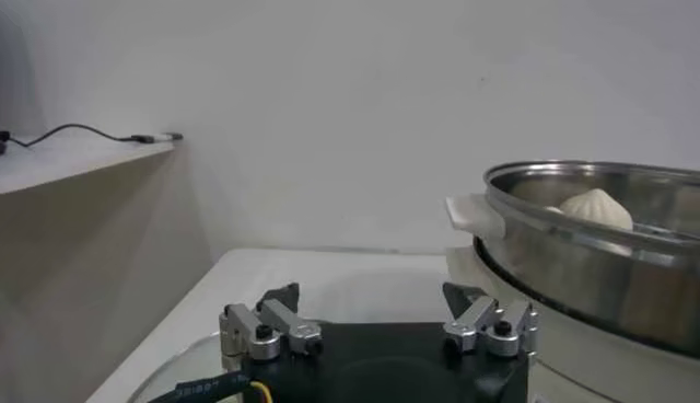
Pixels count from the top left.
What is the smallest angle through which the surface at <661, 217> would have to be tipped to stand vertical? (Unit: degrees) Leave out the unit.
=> 13
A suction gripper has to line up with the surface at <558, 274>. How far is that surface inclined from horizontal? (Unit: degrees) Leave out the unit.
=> 87
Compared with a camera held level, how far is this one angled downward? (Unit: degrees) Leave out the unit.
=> 18
